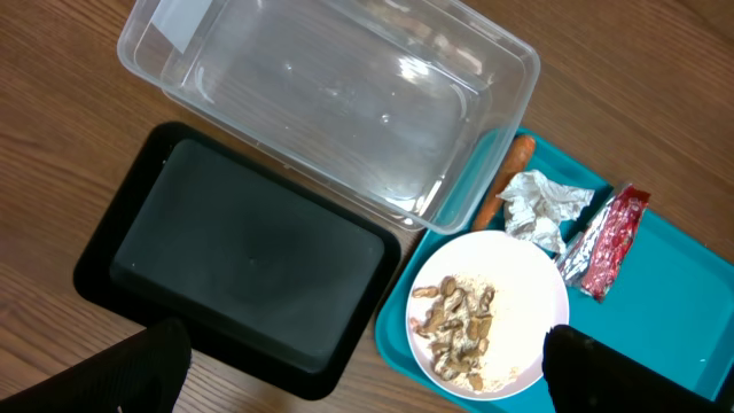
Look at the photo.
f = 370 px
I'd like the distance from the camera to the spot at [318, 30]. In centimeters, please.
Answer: 40 centimeters, roughly.
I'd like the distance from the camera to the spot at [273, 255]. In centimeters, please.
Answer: 39 centimeters, roughly.
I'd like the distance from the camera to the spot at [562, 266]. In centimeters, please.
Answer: 42 centimeters, roughly.
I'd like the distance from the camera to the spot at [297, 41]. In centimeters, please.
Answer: 40 centimeters, roughly.
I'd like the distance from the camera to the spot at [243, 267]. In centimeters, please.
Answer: 39 centimeters, roughly.
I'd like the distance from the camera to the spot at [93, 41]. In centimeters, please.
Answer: 38 centimeters, roughly.
